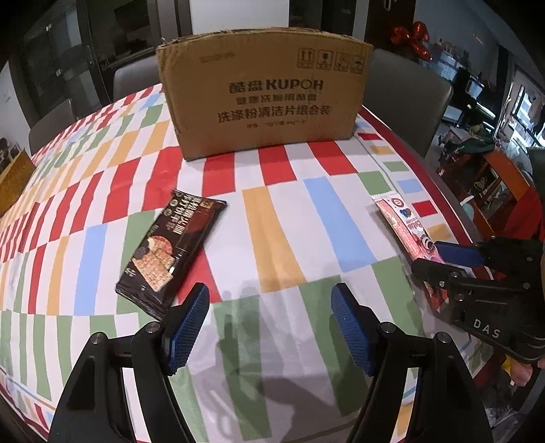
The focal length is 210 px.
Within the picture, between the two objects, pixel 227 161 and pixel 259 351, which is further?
pixel 227 161

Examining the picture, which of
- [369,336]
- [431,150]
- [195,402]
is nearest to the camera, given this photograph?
[369,336]

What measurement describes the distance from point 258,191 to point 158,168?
145 mm

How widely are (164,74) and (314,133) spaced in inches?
7.75

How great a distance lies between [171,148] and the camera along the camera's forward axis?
264 millimetres

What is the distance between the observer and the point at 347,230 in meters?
0.19

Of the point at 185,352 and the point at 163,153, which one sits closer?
the point at 185,352

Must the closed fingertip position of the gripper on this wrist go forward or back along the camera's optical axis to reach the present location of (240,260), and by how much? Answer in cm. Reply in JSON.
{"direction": "forward", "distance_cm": 4.5}

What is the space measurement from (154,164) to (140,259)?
0.514 feet

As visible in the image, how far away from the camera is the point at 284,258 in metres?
0.18

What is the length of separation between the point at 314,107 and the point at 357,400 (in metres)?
0.29

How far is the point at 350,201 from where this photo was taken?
211 millimetres

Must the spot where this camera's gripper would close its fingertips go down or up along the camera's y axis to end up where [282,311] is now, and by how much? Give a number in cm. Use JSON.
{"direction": "down", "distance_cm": 2.7}

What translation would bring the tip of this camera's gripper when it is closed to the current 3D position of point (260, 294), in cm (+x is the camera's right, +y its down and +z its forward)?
(-0.7, 1.4, 3.0)

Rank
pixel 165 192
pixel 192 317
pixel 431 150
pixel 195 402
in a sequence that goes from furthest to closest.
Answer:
pixel 431 150, pixel 165 192, pixel 195 402, pixel 192 317

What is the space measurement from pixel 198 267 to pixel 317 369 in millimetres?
127

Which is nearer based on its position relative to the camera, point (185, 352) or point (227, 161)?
point (185, 352)

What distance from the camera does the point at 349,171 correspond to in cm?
23.6

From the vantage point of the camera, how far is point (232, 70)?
0.515 ft

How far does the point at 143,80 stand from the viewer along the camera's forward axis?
0.51m

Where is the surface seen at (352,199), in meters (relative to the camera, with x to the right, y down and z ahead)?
(0.089, -0.035, 0.212)

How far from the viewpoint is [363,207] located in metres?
0.21

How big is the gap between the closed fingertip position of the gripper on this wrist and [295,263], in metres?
0.05

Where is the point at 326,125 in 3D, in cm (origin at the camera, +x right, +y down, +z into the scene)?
(7.4, -13.8, 24.1)

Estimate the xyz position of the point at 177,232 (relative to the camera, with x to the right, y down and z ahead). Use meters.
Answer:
(-0.081, 0.001, 0.171)

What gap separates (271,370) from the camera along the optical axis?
5.03 inches

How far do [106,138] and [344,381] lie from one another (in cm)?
54.9
